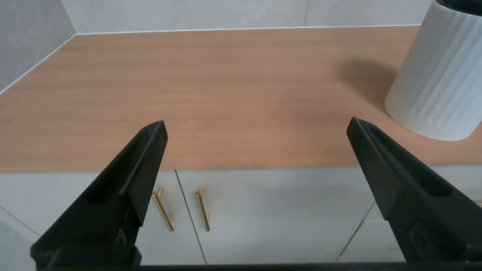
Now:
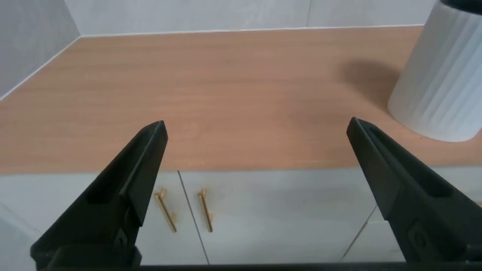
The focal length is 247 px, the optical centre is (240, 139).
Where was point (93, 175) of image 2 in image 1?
[91, 174]
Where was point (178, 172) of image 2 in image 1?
[175, 170]
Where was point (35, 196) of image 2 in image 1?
[31, 195]
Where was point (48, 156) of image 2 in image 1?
[44, 155]
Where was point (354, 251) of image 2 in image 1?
[350, 251]
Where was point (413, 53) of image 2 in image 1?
[410, 53]
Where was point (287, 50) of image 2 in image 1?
[284, 49]
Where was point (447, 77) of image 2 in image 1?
[444, 76]
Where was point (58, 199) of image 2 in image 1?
[54, 198]
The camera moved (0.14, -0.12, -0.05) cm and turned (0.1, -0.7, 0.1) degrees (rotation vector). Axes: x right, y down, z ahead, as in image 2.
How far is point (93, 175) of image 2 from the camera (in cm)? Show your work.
In image 1: (91, 174)
Lens distortion: small
Corrected for the turn = (91, 174) rotated by (-0.1, 0.7, -0.1) degrees = (95, 174)
Disparity in x = 95 - 93 = 2 px, too small to triangulate
Depth by eye ≈ 40.1 cm
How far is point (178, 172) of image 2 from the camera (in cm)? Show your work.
In image 1: (175, 170)
Lens distortion: small
Corrected for the turn = (175, 170) rotated by (-0.1, 0.7, -0.1) degrees = (178, 170)
Disparity in y = 170 - 172 = -2 px, too small to triangulate
Depth by eye ≈ 40.2 cm
